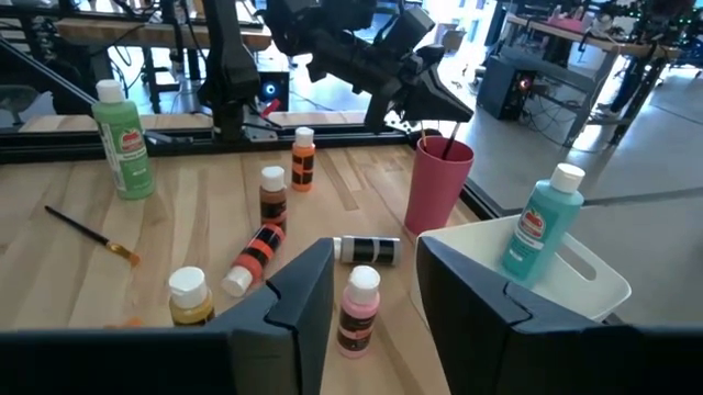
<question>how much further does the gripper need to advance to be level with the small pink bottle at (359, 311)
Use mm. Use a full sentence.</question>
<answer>Depth-wise, along the approach, the small pink bottle at (359, 311) lies in front of the fingers by 160mm.</answer>
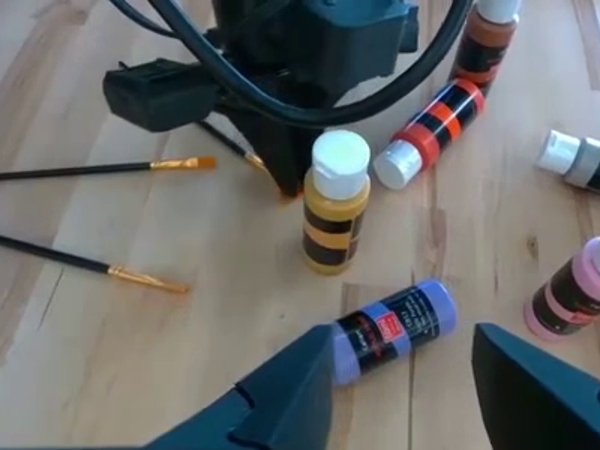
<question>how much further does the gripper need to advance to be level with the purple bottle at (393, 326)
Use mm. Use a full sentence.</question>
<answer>Depth-wise, along the approach, the purple bottle at (393, 326) lies in front of the fingers by 138mm.</answer>
